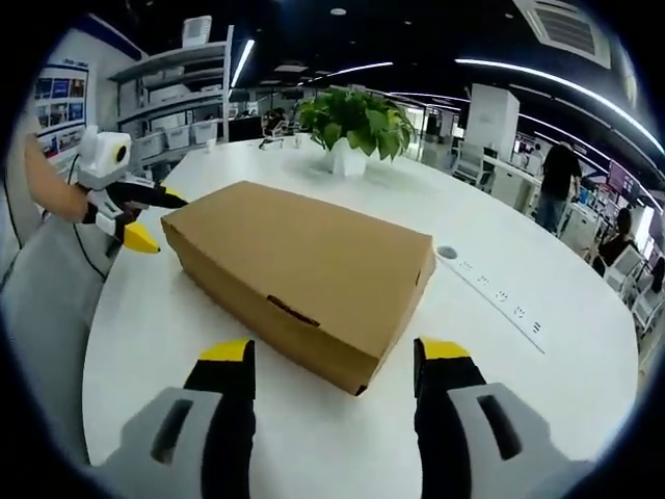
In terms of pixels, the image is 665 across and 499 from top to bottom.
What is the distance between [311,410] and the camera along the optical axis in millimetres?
146

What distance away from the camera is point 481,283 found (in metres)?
0.288

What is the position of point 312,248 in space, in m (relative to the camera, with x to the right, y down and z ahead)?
(-0.018, 0.002, 0.184)

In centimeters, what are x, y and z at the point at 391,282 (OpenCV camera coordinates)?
(4.2, 2.6, 15.4)

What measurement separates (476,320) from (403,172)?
70.0 cm

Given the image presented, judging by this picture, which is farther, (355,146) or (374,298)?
(355,146)

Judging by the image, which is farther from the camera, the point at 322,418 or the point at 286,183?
the point at 286,183

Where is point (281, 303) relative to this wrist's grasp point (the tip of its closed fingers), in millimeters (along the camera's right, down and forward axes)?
(-45, -19, 7)

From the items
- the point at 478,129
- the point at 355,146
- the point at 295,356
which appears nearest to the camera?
the point at 295,356

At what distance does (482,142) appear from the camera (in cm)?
384.9

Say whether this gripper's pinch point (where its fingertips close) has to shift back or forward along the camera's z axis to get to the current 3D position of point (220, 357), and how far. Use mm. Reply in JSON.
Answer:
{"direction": "back", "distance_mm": 49}

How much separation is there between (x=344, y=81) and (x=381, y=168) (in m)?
6.588

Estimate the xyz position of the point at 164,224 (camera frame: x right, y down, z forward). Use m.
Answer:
(-0.215, -0.028, 0.218)

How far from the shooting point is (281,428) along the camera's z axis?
12.8 cm

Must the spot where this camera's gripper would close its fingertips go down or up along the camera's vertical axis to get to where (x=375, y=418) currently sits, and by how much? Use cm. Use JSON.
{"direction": "down", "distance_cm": 9.0}

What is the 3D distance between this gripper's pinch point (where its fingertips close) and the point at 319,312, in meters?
0.025

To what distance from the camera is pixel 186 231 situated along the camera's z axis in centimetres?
19.7

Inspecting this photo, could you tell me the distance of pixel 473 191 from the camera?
0.717 meters

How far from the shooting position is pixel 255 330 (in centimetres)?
19.7

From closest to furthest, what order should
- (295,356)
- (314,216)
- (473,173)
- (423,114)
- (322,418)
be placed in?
(322,418) < (295,356) < (314,216) < (473,173) < (423,114)

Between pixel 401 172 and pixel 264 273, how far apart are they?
785 mm

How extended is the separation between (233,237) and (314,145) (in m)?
1.203

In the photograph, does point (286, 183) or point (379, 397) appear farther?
point (286, 183)

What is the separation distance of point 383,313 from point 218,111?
20.492ft

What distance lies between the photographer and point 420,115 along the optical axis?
5.105 metres

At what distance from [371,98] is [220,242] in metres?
0.569

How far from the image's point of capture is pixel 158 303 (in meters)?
0.215
